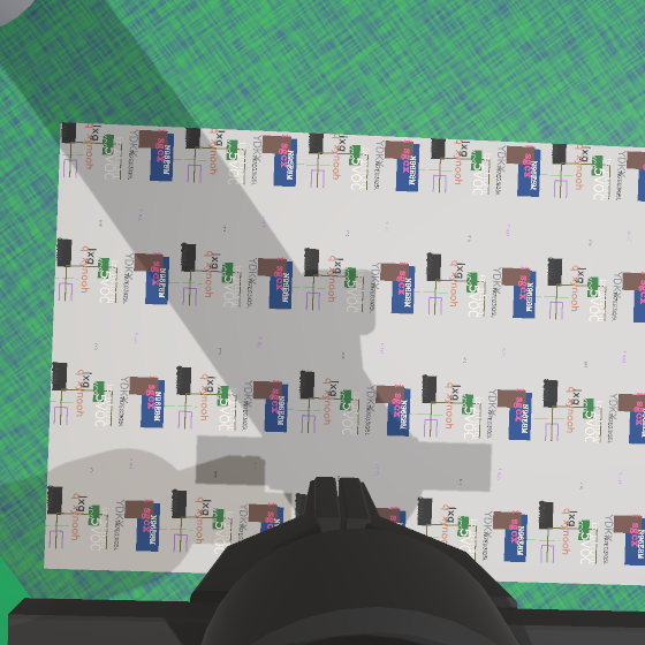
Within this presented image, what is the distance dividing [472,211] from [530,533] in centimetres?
15.7

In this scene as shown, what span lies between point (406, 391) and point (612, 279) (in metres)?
0.113

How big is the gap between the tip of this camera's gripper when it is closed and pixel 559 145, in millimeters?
195

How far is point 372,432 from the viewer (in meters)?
0.231

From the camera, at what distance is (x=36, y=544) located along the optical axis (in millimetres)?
228

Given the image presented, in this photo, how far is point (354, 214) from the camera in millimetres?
231

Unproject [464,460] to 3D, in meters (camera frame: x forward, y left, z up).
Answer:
(0.231, -0.068, -0.066)

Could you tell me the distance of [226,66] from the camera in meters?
0.230

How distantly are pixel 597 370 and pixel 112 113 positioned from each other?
0.261m

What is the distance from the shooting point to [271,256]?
0.754ft

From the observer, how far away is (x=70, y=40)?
229mm

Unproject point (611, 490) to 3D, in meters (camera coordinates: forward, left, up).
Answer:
(0.232, -0.138, -0.080)

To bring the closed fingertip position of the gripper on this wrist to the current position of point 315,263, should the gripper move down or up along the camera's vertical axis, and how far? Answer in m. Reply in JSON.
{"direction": "up", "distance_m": 0.091}

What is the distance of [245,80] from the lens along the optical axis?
23.0 centimetres

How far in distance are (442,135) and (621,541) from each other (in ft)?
0.698

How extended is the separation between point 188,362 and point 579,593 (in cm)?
21.7

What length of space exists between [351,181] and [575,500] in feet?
0.611

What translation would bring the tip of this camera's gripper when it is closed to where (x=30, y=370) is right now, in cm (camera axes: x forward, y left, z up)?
(6.3, 14.2, 4.1)

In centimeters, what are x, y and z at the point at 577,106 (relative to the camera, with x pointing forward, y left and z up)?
(23.3, -12.2, 10.4)

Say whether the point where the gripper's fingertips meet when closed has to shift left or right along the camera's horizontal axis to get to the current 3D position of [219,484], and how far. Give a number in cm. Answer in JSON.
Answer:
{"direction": "left", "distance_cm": 5.3}

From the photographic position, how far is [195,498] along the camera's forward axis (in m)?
0.229

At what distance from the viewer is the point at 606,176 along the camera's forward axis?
233 mm
